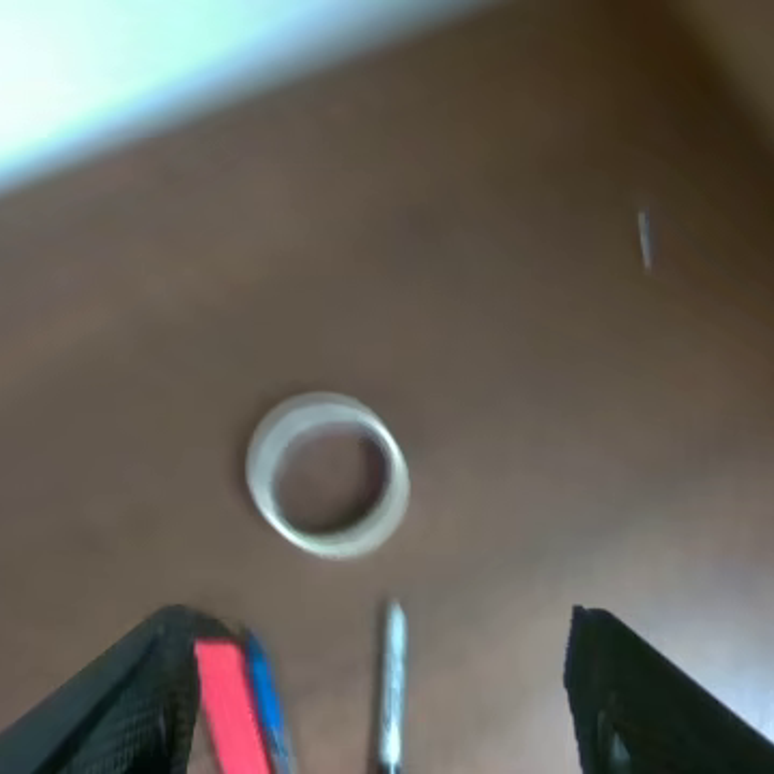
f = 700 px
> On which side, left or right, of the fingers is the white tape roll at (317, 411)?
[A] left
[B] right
A
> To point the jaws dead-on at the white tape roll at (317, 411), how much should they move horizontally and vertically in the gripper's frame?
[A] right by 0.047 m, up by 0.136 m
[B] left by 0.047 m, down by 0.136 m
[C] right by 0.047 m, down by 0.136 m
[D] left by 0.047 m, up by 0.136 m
B
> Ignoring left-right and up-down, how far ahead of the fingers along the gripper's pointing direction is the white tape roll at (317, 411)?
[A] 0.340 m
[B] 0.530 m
A
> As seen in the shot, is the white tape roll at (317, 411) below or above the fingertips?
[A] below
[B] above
B
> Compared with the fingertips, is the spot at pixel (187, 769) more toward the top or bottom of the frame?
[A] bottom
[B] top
A
